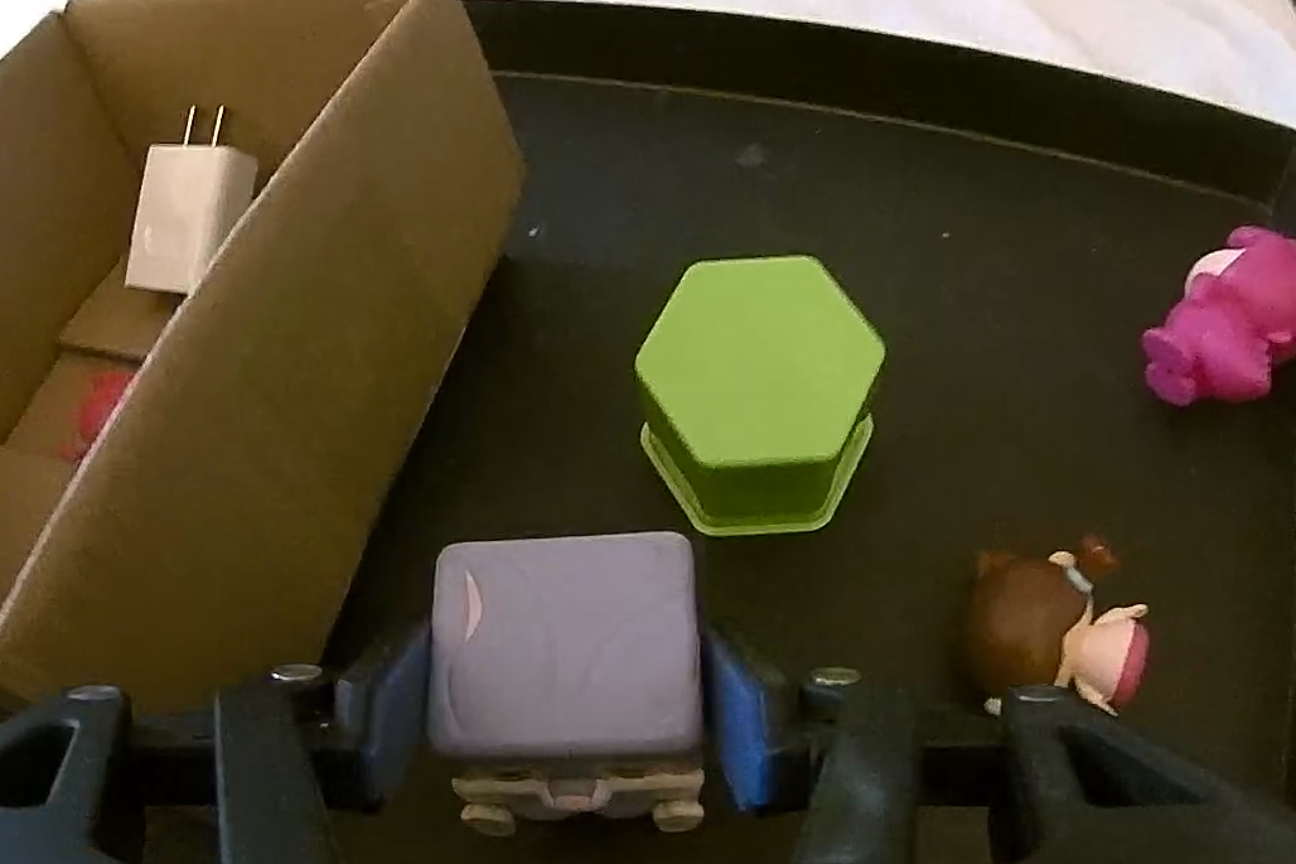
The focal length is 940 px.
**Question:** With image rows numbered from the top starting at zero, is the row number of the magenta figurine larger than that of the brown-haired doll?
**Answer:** No

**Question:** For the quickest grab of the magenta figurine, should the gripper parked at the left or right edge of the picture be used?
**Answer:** Right

